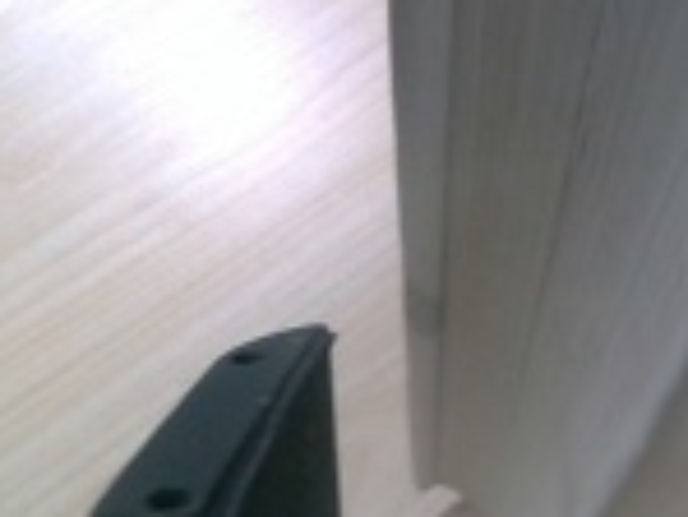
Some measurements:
Input: I'd like to know which is nearer the camera: the surface at (219, 25) or the surface at (362, 371). Use a full sentence.
Output: Checking the surface at (219, 25) against the surface at (362, 371), the one with less depth is the surface at (362, 371).
Input: Estimate how far from the lens the surface at (177, 306) is. Use a full sentence.
Output: The camera sees the surface at (177, 306) at a depth of 276 mm.
Input: How far does the surface at (348, 173) lie from the point of view of this shot? Use a full sentence.
Output: The distance between the lens and the surface at (348, 173) is 298 mm.
Input: Is distance camera to the surface at (62, 311) smaller than 160 mm? Reply YES or NO.
Output: NO
Input: How much distance separates the camera from the surface at (242, 163)? Use a full sentence.
Output: The estimated depth of the surface at (242, 163) from the camera is 310 mm.
Input: What is the distance between the camera and the surface at (16, 39)? Use a full sentence.
Output: The z-distance from the camera to the surface at (16, 39) is 377 mm.
Input: Straight-line distance, the surface at (177, 306) to the surface at (362, 371)? Use a full sentence.
Output: The surface at (177, 306) and the surface at (362, 371) are 57 mm apart.
